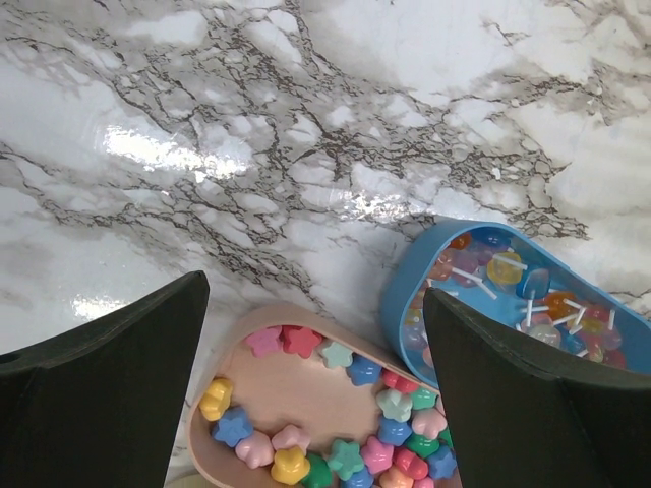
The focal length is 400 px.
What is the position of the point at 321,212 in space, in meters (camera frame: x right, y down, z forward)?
(-0.004, -0.022, 0.246)

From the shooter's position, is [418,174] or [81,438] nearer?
[81,438]

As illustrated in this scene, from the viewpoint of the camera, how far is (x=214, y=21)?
0.716 ft

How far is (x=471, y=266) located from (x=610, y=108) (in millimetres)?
159

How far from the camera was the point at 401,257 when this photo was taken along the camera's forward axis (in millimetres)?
261

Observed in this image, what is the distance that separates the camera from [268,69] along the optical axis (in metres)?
0.227

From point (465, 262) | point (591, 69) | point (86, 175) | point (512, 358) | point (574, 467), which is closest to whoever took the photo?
point (574, 467)

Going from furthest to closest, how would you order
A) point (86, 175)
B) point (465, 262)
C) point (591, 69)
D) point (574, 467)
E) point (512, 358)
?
point (591, 69) → point (465, 262) → point (86, 175) → point (512, 358) → point (574, 467)

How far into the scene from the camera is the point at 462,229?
0.219 meters

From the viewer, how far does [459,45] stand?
248 mm

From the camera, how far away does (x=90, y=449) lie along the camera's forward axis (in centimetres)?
7.9

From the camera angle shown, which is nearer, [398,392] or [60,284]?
[60,284]

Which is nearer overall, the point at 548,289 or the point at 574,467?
the point at 574,467

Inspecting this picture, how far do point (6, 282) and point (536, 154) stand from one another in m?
0.334

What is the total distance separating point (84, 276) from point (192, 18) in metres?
0.155

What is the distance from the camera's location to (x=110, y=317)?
0.101 m

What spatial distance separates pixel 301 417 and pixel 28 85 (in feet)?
0.798

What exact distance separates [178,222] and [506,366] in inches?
7.70

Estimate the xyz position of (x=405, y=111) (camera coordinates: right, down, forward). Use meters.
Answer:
(0.048, -0.086, 0.247)

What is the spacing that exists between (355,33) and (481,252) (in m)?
0.153

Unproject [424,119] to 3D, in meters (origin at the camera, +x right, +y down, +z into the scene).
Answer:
(0.061, -0.082, 0.250)

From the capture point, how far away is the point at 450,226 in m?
0.239

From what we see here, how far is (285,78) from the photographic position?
0.755 ft
